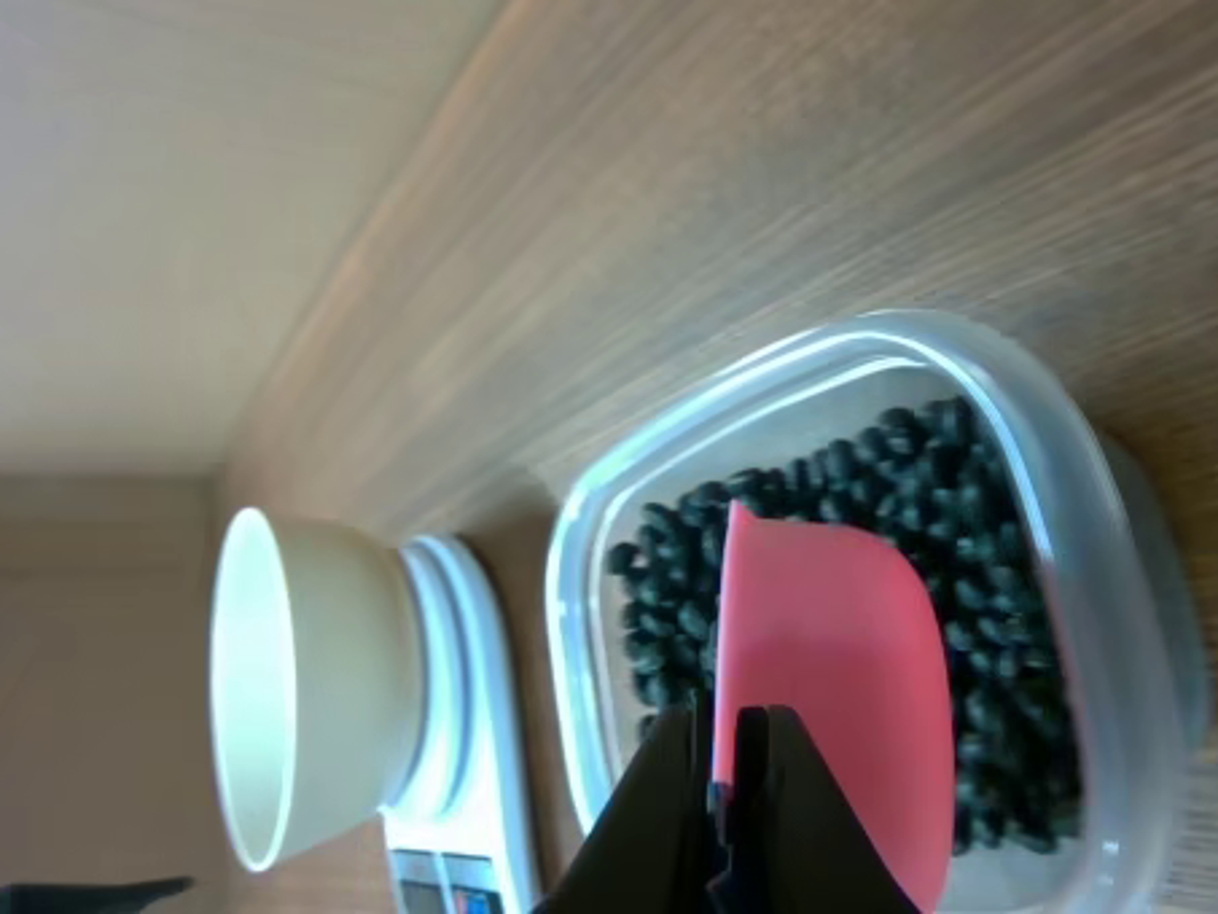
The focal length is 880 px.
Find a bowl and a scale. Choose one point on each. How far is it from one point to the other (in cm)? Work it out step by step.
Bowl: pixel (315, 627), depth: about 36.3 cm
Scale: pixel (458, 821), depth: about 40.9 cm
Gap in the image plane: about 11.1 cm
Depth gap = 40.9 - 36.3 = 4.6 cm
Distance = sqrt(gap in the image plane^2 + depth gap^2) = sqrt(11.1^2 + 4.6^2) = 12.0 cm
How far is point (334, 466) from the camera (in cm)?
66.4
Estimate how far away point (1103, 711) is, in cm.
12.4
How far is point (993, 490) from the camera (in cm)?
16.8
